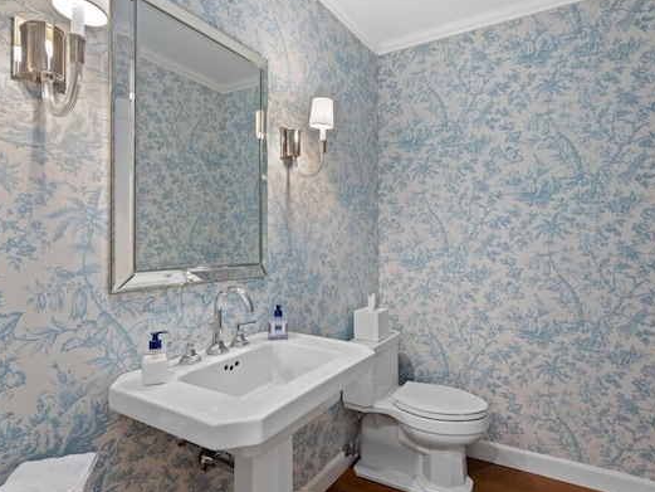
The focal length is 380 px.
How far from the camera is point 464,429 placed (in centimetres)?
178

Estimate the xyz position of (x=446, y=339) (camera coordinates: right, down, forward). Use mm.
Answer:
(736, 569, 2296)

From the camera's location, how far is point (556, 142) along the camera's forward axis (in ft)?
6.48

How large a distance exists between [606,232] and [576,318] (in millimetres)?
475

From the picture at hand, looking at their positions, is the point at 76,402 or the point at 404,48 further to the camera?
the point at 404,48

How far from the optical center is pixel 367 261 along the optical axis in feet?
7.94

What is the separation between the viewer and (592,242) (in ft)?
6.22

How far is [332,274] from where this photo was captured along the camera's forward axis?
204 cm

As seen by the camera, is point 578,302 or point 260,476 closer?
point 260,476

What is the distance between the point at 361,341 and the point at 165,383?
48.1 inches

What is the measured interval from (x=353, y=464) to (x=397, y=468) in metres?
0.26

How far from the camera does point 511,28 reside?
6.89 ft

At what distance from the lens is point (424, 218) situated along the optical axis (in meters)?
2.38

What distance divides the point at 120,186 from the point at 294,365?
83cm

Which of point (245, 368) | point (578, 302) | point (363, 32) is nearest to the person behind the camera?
point (245, 368)

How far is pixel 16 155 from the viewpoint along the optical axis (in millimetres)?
920

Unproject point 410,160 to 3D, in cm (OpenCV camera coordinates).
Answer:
(55, -56, 244)

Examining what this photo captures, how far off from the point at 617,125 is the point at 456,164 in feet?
2.67

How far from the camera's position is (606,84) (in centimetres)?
186

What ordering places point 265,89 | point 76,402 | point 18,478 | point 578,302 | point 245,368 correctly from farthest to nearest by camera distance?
point 578,302, point 265,89, point 245,368, point 76,402, point 18,478

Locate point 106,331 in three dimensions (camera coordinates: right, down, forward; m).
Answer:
(-0.61, 0.23, 1.09)

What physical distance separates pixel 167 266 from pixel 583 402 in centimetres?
210
